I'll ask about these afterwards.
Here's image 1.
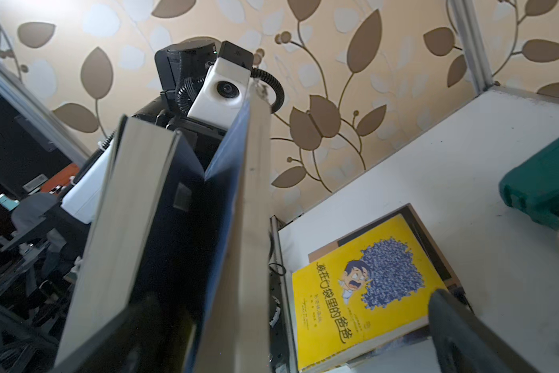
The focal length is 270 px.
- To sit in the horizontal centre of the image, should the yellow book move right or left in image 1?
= left
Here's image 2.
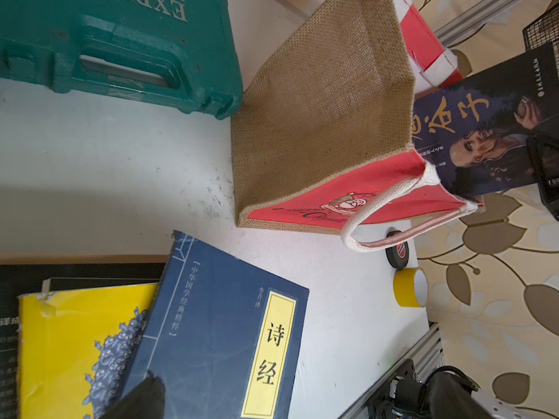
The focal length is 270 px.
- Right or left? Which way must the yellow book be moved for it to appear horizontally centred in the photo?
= right
